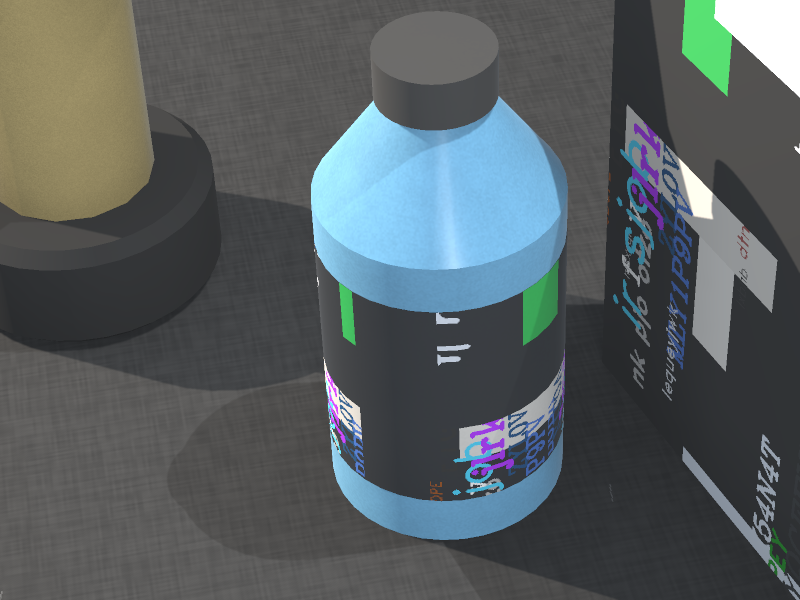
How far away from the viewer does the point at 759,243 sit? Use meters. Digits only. 0.494
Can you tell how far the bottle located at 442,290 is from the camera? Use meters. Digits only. 0.499
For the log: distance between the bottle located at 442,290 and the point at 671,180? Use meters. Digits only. 0.069
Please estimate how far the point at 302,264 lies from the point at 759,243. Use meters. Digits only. 0.188
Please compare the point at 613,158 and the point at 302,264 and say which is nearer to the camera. point at 613,158
